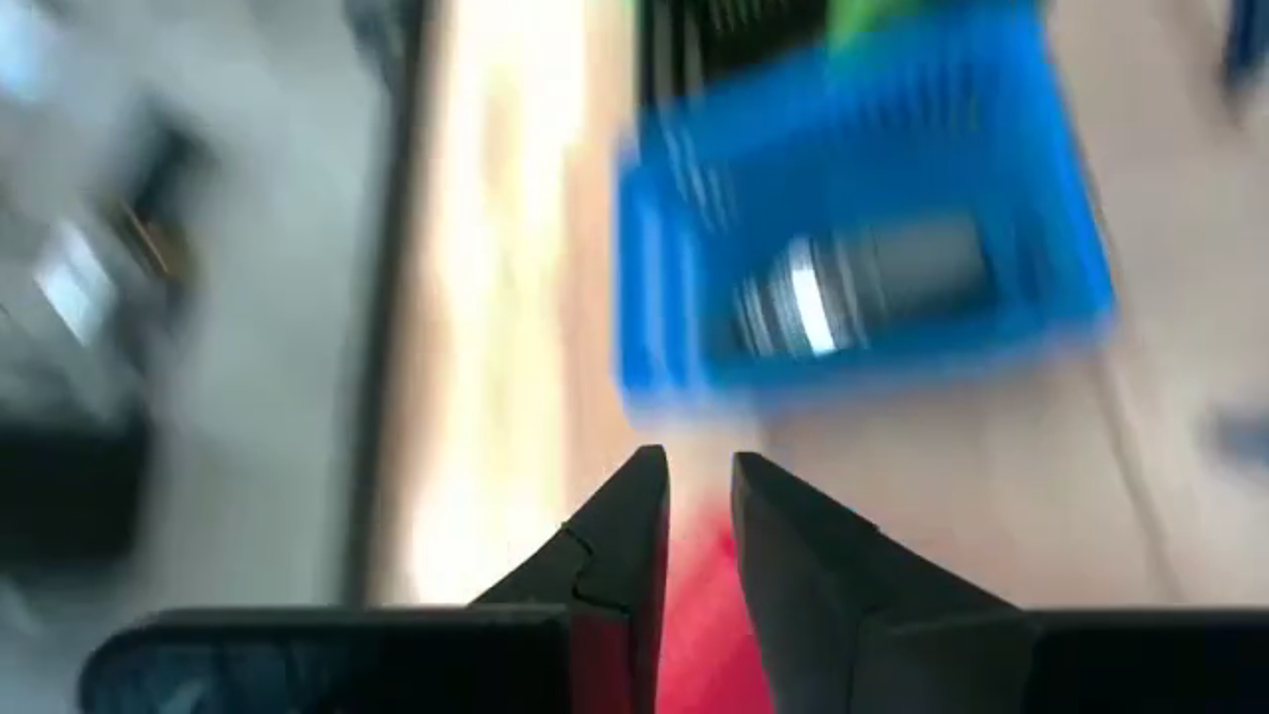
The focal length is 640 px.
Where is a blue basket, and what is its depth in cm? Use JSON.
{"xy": [905, 127], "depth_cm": 24.7}
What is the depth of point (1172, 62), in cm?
22.3
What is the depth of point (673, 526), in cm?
27.6
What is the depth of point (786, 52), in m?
0.308
